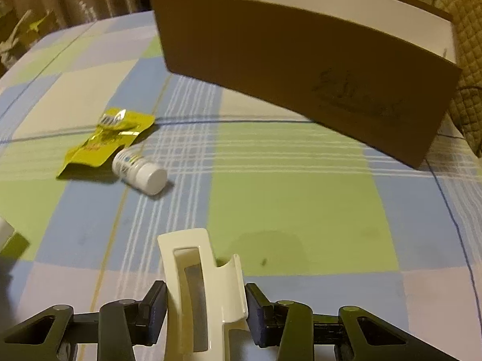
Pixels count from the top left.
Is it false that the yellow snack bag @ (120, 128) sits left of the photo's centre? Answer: No.
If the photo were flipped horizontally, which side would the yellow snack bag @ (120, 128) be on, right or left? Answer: Right.
